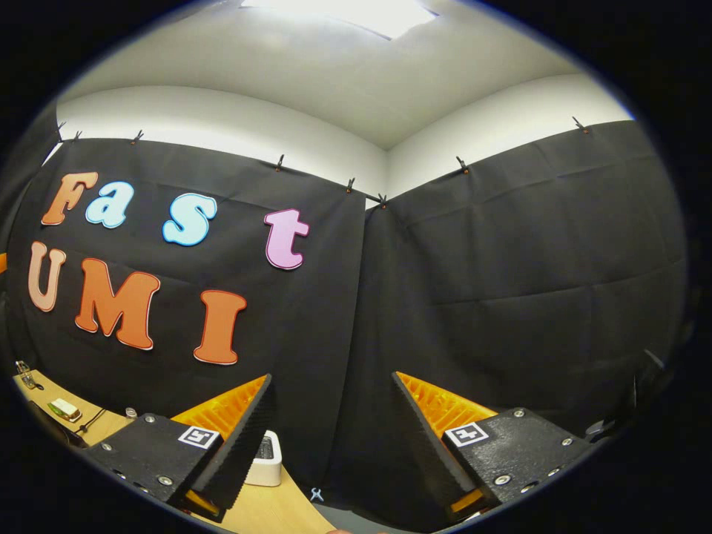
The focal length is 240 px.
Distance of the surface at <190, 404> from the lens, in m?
Approximately 0.564 m

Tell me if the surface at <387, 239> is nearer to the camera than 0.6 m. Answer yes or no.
No

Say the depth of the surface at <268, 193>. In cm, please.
Approximately 98.3 cm

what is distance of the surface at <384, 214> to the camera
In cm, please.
Approximately 133.0 cm

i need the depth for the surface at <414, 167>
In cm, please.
Approximately 205.3 cm

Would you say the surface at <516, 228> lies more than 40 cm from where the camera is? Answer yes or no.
Yes

